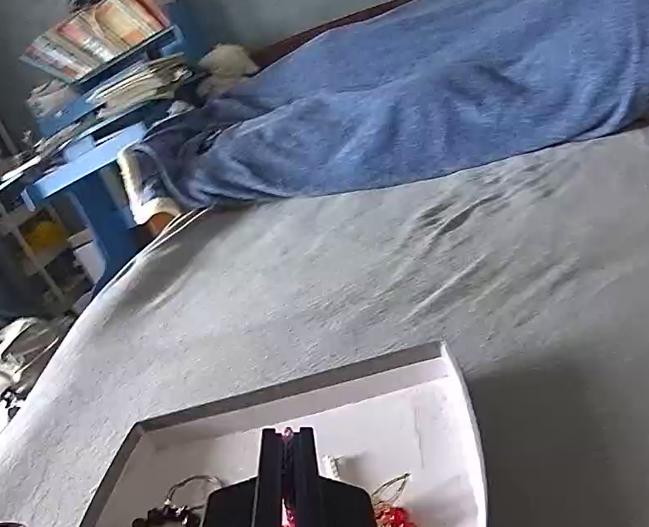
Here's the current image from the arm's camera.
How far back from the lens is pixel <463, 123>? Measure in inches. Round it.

36 in

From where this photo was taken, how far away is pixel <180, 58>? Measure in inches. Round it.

58 in

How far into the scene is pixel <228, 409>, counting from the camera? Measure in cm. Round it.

42 cm

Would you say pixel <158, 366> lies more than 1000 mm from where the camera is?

No

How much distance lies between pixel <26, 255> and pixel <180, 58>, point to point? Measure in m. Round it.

1.23 m

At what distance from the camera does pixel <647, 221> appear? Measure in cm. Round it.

49 cm

